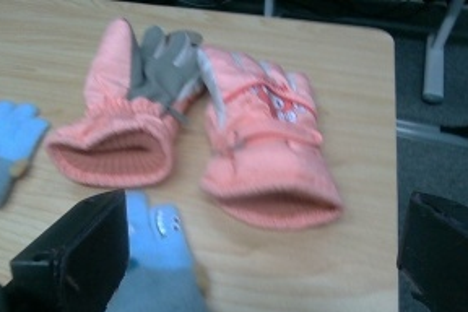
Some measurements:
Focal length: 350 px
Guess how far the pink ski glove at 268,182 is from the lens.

Approx. 22.2cm

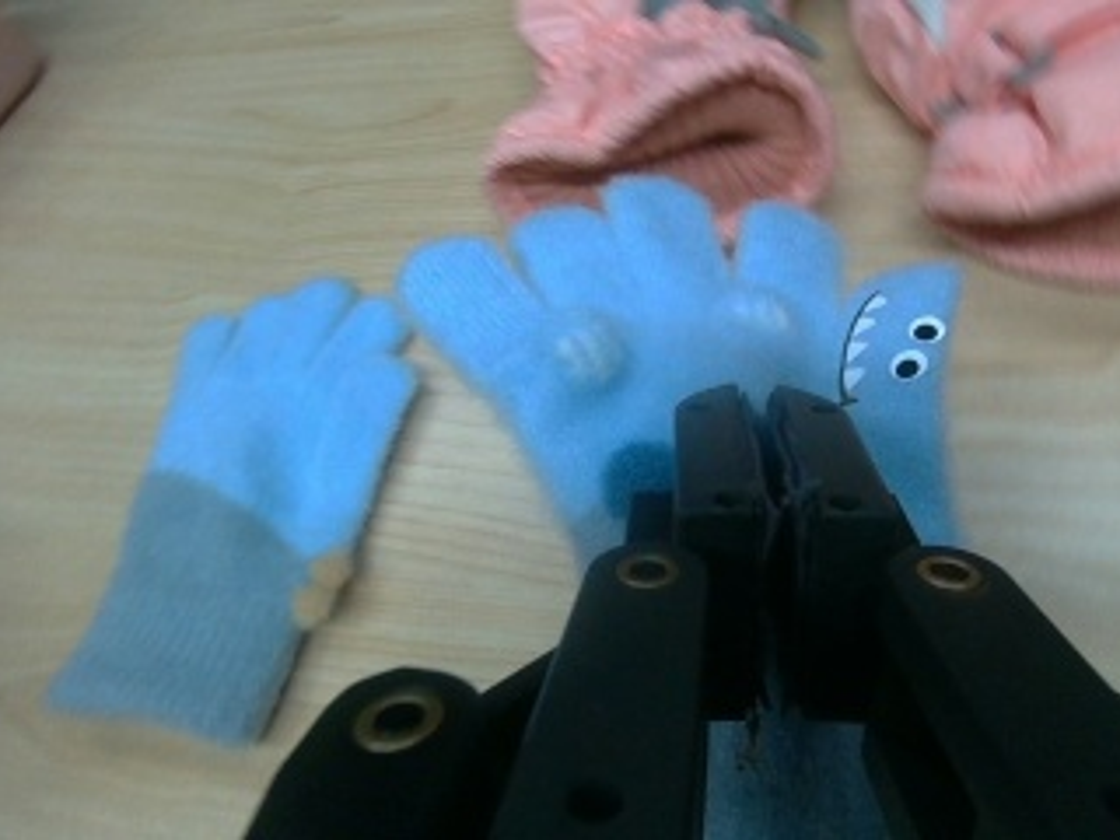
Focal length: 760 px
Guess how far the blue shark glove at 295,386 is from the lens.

Approx. 21.7cm

